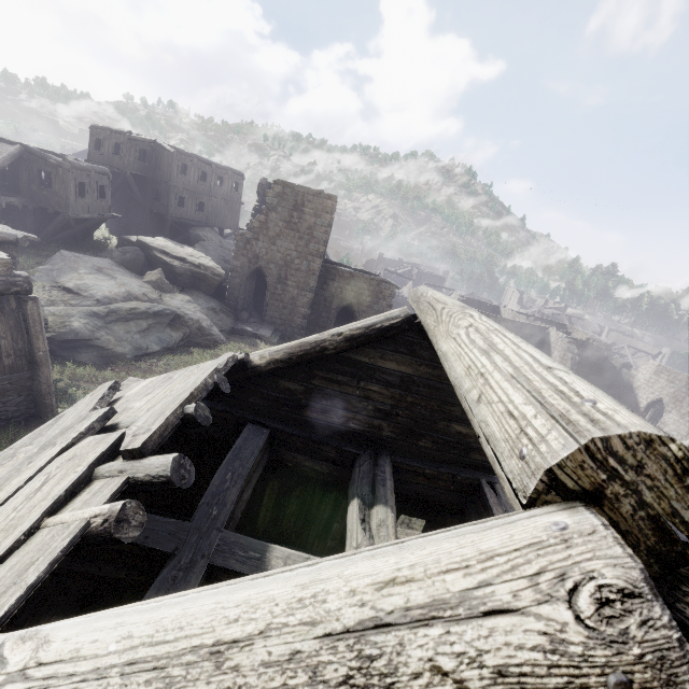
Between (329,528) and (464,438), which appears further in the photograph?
(329,528)

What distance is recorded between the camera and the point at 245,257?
23.8m

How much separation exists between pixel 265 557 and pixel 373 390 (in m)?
2.87

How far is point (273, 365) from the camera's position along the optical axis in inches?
215

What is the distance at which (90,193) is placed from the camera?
2289 centimetres

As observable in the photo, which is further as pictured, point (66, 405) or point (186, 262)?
point (186, 262)

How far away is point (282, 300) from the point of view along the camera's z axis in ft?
81.4

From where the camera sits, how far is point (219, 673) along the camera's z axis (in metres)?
0.80

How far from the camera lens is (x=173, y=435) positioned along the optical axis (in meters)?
6.07

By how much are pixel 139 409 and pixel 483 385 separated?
4352 millimetres

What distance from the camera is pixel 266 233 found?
918 inches

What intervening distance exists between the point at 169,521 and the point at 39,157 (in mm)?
26115

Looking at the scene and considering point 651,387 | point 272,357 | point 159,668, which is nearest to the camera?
point 159,668

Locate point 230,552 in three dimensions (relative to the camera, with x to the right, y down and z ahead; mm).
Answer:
(-1187, 2177, 3600)

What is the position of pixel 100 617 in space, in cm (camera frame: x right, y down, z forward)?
(-74, 83, 105)

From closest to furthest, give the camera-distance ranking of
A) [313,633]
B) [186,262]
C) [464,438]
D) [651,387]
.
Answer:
[313,633] → [464,438] → [186,262] → [651,387]

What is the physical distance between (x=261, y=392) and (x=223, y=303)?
69.3 ft

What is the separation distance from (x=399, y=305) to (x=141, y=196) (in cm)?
3299

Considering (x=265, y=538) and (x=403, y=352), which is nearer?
(x=403, y=352)

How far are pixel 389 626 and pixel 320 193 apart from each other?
2426 centimetres

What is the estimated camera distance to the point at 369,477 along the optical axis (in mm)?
5289

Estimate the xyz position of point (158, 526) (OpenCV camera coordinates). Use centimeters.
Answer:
(-197, 194, 366)

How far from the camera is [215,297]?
25.0 metres
